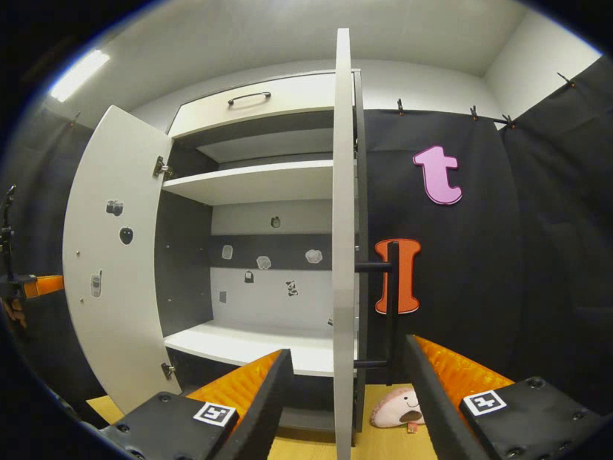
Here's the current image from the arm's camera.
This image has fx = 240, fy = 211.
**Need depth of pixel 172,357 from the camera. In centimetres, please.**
49.4 cm

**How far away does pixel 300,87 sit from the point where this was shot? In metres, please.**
0.497 m

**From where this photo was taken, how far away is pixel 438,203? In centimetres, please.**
81.6 cm

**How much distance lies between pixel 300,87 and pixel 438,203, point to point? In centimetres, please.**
68.6 cm

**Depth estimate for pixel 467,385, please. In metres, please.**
0.066 m

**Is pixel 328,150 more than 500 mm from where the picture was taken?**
Yes

